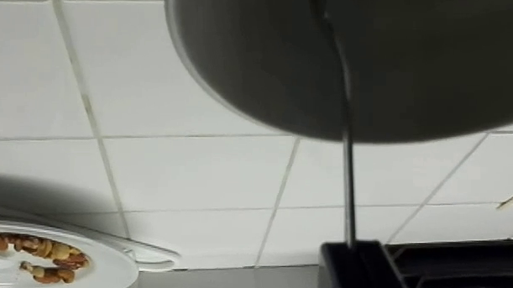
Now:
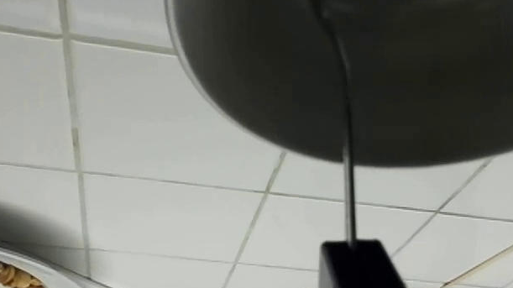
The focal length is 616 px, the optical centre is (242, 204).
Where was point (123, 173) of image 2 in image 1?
[144, 133]
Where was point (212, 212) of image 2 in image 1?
[244, 161]
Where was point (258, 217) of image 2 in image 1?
[293, 161]
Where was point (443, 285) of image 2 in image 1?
[500, 206]
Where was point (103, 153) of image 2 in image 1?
[119, 115]
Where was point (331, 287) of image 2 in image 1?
on the gripper
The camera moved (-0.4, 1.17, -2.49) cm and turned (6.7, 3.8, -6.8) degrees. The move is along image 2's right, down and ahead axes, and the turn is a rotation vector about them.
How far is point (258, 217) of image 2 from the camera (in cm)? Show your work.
Match in image 1: (293, 161)
Lens distortion: small
Corrected for the turn = (293, 161) rotated by (-6.7, -3.8, 6.8) degrees = (252, 237)
Shift in y = 237 - 217 = 20 px
Pixels from centre = 237 - 204 = 33 px
Depth = (focal length * move down - pixels from centre * move ahead) / shift = (616 * 1.17 - 33 * (-2.49)) / 20 = (720.72 - (-82.17)) / 20 = 802.89 / 20 = 40.1 cm
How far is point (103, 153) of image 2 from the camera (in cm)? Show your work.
Match in image 1: (119, 115)
Lens distortion: small
Corrected for the turn = (119, 115) rotated by (-6.7, -3.8, 6.8) degrees = (85, 170)
Shift in x = 85 - 103 = -18 px
Pixels from centre = 85 - 242 = -157 px
Depth = (focal length * move right - pixels from centre * move ahead) / shift = (616 * (-0.4) - (-157) * (-2.49)) / (-18) = (-246.4 - 390.93) / (-18) = -637.33 / (-18) = 35.4 cm
